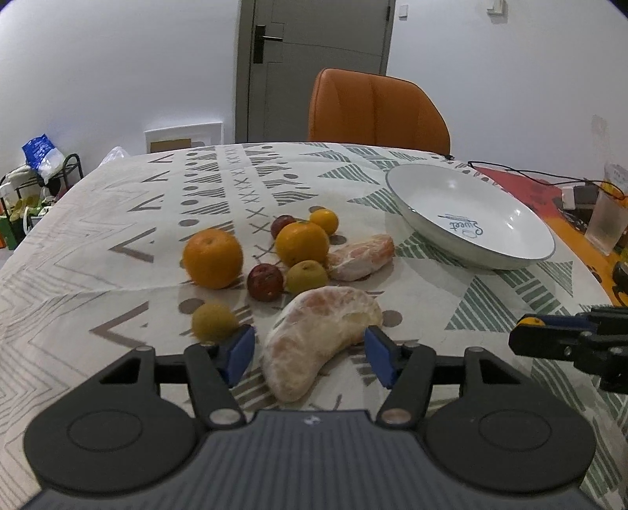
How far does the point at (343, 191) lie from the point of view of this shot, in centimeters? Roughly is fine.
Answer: 33 centimeters.
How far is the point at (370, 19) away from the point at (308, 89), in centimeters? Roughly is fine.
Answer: They're about 61 centimeters apart.
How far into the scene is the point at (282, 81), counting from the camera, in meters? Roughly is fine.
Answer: It's roughly 1.41 meters from the lens.
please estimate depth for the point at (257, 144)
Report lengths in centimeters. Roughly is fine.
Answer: It's about 48 centimeters away.
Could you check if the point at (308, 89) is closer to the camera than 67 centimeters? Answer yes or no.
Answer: no
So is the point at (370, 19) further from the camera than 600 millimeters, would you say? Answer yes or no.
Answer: yes
